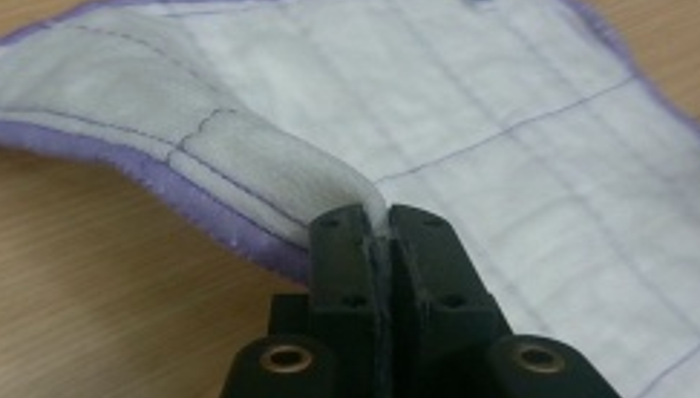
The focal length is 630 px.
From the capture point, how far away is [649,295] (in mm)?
207

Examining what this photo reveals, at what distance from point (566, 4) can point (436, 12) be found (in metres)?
0.072

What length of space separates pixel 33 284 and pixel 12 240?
1.4 centimetres

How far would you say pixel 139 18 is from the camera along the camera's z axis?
0.203m

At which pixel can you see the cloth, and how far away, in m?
(511, 111), 0.245 m

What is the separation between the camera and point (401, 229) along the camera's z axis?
0.332ft

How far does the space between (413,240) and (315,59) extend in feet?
0.492

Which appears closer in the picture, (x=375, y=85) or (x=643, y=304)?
(x=643, y=304)

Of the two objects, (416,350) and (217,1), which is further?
(217,1)

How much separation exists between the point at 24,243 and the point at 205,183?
6.6 cm

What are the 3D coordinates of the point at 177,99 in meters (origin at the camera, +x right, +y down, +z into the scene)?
(-0.042, -0.024, 0.150)

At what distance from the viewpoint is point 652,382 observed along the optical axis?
18.7 cm

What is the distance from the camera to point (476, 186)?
0.706 ft

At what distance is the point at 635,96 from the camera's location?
10.64 inches

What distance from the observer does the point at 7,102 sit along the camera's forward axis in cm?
15.7

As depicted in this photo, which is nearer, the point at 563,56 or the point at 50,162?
the point at 50,162

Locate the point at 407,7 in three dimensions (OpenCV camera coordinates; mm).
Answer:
(23, -78, 262)

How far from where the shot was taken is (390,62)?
244 millimetres
